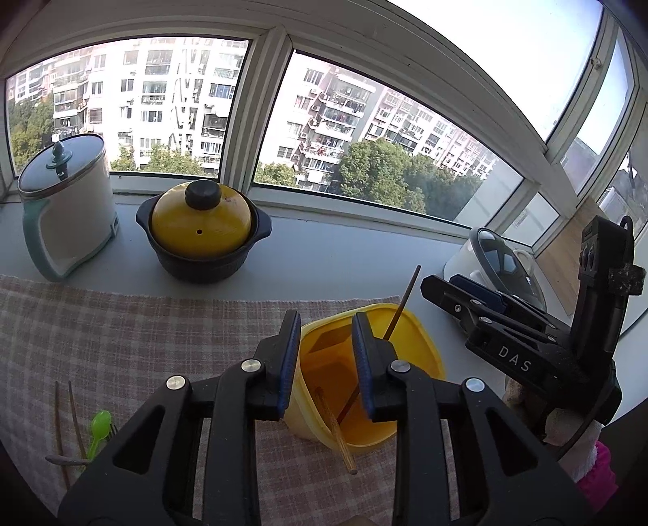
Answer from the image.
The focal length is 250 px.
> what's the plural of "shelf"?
The plural of "shelf" is "shelves".
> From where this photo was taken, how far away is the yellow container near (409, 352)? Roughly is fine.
24 centimetres.
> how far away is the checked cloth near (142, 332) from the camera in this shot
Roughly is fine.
25 centimetres.
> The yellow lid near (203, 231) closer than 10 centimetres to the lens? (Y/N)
N.
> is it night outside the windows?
No, it's daylight outside.
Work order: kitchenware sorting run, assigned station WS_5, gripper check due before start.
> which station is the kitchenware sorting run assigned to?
It's assigned to station WS_5.
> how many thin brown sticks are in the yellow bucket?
There are two thin brown sticks in the yellow bucket.
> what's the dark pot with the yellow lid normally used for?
It's normally used for cooking food such as soups or stews.
